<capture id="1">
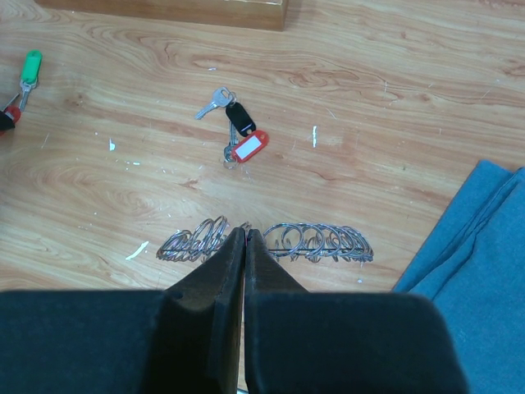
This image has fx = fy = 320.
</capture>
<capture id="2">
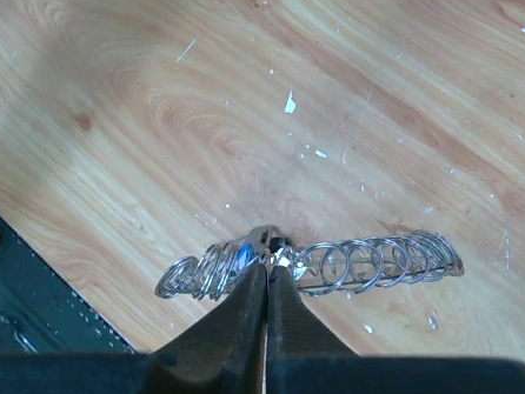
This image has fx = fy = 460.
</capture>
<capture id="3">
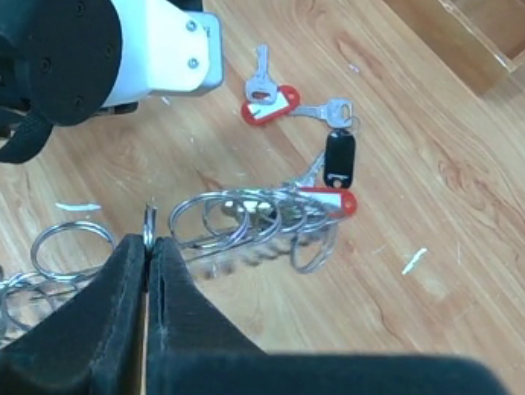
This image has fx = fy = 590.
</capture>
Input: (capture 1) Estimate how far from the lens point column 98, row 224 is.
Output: The camera sees point column 98, row 224 at a depth of 38.8cm.
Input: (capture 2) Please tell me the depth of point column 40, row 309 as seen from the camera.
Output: The distance from the camera to point column 40, row 309 comes out to 39.4cm.
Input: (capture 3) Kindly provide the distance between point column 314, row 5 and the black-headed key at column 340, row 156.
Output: The vector from point column 314, row 5 to the black-headed key at column 340, row 156 has a length of 13.3cm.
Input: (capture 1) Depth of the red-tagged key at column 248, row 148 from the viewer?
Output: The camera sees the red-tagged key at column 248, row 148 at a depth of 37.8cm.
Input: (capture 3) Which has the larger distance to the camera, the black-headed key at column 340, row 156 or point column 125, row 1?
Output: Comparing the black-headed key at column 340, row 156 with point column 125, row 1, the object at greater depth is the black-headed key at column 340, row 156.
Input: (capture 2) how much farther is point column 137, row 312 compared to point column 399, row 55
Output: Along the optical axis, point column 137, row 312 is offset behind point column 399, row 55 by 5.8cm.
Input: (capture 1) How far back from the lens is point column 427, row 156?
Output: The range from the camera to point column 427, row 156 is 35.9cm.
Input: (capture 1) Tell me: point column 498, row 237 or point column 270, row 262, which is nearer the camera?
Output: Of point column 498, row 237 and point column 270, row 262, the camera is closer to point column 270, row 262.
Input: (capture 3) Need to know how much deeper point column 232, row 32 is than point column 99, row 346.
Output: Behind point column 99, row 346, at a greater camera distance, sits point column 232, row 32, by 39.9cm.
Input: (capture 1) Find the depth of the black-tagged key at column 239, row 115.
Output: From the lens, the black-tagged key at column 239, row 115 is about 38.4cm away.
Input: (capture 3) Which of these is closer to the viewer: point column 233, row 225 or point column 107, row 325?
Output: Looking at point column 233, row 225 and point column 107, row 325, what sits nearer the lens is point column 107, row 325.
